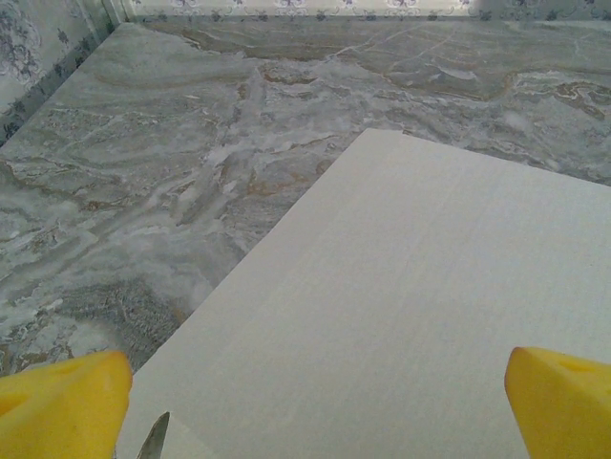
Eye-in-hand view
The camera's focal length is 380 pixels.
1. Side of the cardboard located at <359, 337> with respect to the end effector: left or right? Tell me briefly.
For the cardboard located at <359, 337>, it's right.
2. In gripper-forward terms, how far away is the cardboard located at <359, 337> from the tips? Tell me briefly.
Approx. 6.2 centimetres.
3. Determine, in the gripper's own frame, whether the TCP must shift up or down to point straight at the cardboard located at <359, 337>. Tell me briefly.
You'd move down.
